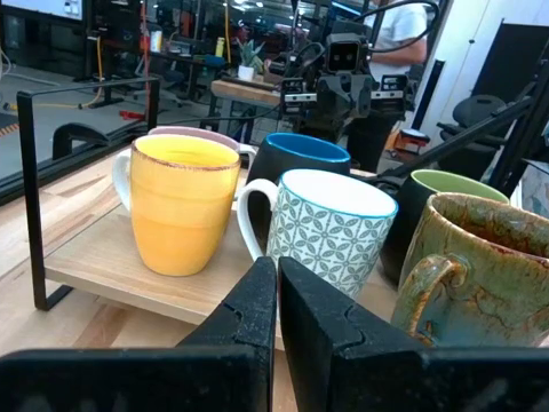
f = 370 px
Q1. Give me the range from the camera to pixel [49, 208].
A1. 44.6 centimeters

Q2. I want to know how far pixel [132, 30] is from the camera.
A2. 387.0 centimeters

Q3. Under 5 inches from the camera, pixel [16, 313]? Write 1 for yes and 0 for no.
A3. 0

